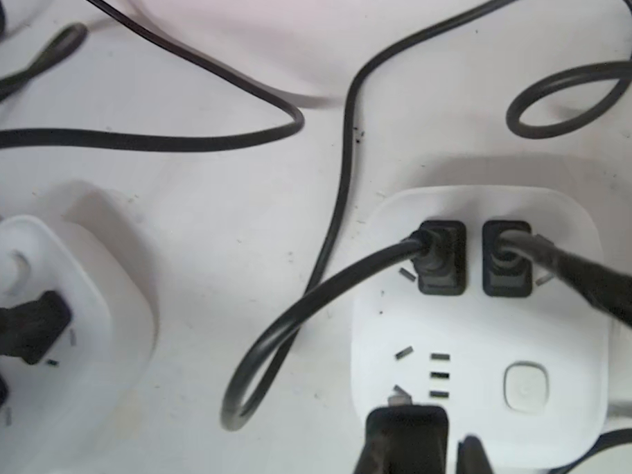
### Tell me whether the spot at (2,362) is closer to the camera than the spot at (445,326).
no

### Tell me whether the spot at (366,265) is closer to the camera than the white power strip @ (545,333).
yes

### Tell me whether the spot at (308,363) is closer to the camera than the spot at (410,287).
no

